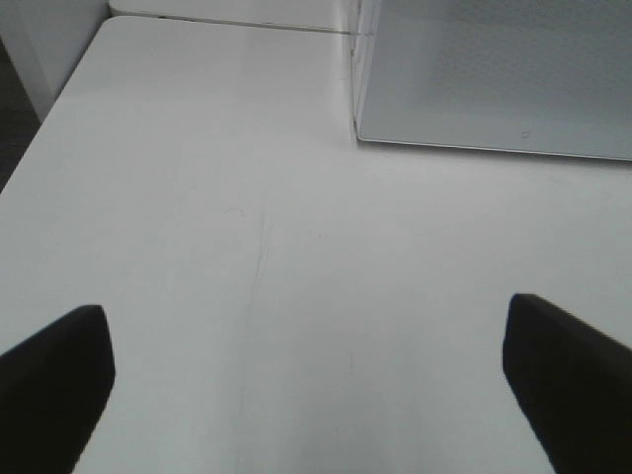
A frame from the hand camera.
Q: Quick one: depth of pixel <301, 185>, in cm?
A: 48.0cm
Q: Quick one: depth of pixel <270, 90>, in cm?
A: 57.4cm
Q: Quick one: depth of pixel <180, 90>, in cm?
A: 56.5cm
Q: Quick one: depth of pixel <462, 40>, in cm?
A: 41.5cm
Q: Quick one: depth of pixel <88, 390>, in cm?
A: 10.8cm
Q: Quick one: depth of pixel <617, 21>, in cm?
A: 39.8cm
